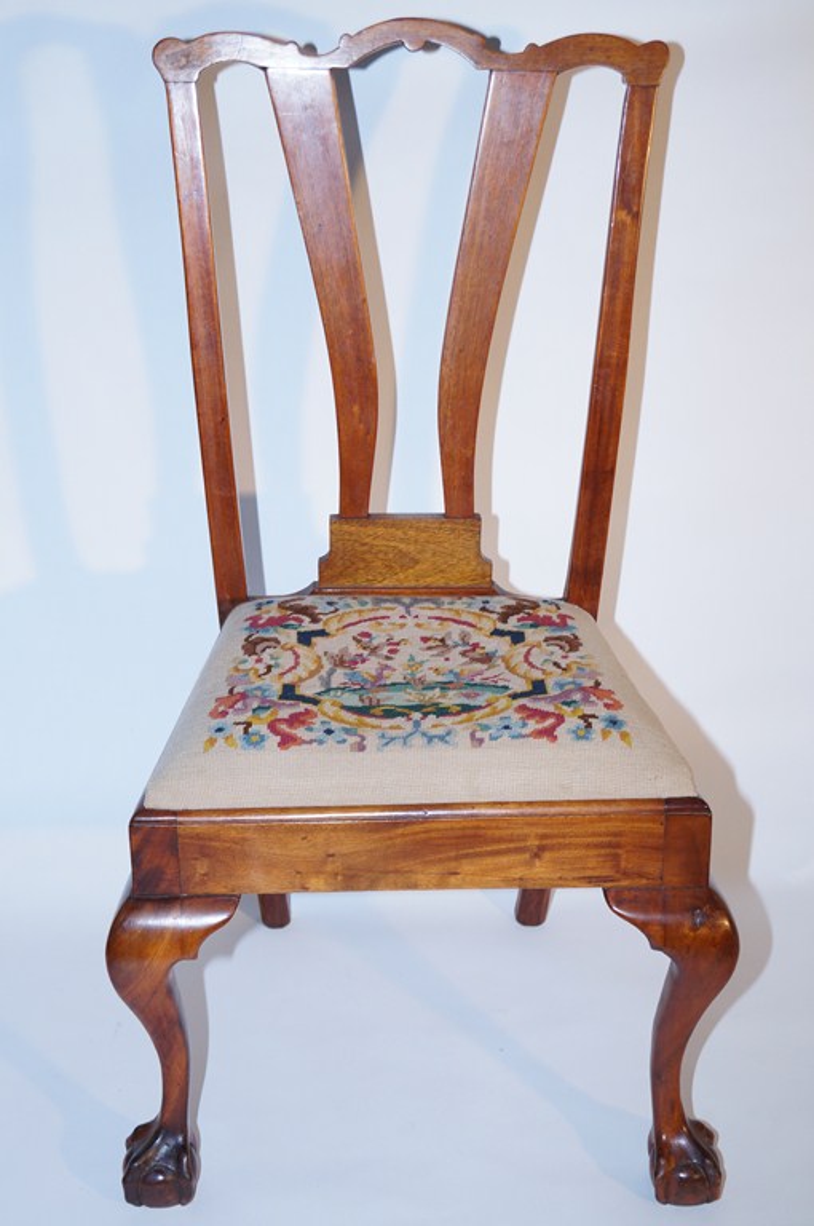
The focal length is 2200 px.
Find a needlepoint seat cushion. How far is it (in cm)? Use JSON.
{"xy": [414, 709], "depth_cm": 194.2}
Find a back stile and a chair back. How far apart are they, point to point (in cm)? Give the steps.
Back stile: pixel (205, 345), depth ≈ 212.5 cm
Chair back: pixel (466, 307), depth ≈ 212.2 cm
Offset in the image plane ≈ 25.6 cm
Depth offset = 212.5 - 212.2 = 0.3 cm
Total distance = sqrt(offset in the image plane^2 + depth offset^2) = sqrt(25.6^2 + 0.3^2) = 25.6 cm
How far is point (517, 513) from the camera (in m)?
2.43
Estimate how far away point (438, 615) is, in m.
2.13
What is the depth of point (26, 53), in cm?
221.6
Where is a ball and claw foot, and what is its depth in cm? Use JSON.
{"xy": [160, 1167], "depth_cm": 199.9}
